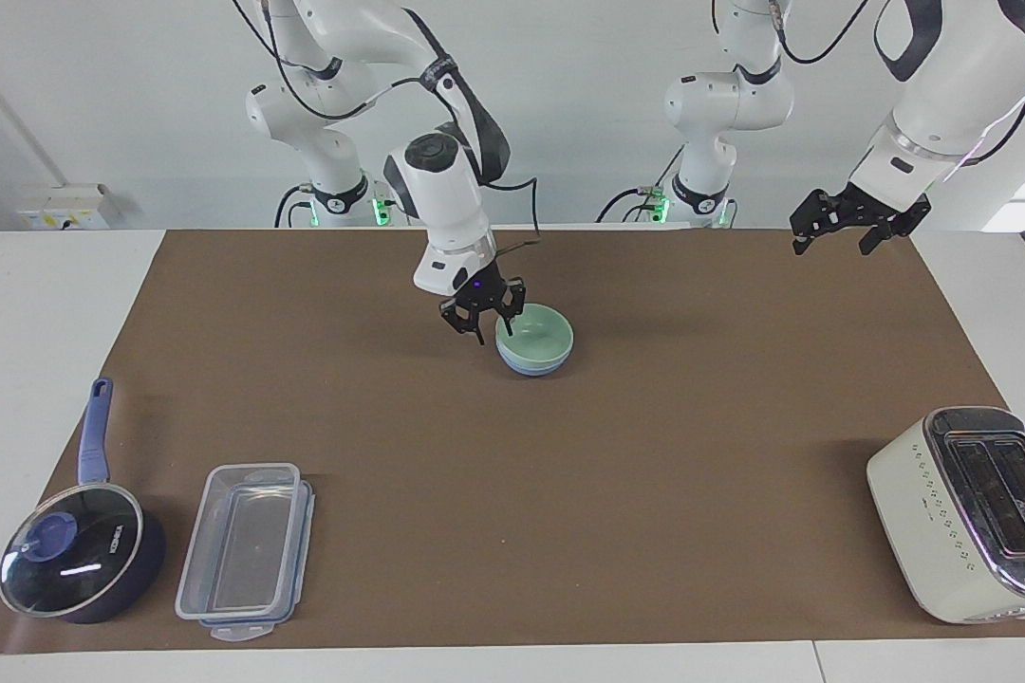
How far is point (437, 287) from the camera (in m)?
0.784
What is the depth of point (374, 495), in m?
0.902
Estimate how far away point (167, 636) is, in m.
0.783
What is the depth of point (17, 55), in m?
1.512
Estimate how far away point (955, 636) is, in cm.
80.5
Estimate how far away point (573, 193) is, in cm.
197.3
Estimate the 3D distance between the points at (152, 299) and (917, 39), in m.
1.237
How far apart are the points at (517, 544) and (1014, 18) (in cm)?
79.7
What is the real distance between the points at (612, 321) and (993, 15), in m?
0.704
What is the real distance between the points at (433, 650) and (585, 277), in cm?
71.4
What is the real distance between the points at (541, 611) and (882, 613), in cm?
47.8
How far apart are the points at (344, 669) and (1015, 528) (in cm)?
87.8
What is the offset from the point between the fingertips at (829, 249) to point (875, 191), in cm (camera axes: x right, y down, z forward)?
-5.4, -2.9, -19.2
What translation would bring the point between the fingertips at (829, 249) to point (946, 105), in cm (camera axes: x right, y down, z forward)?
-2.1, -9.4, -24.5
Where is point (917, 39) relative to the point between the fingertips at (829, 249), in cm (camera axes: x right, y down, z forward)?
-3.9, -16.2, -23.1
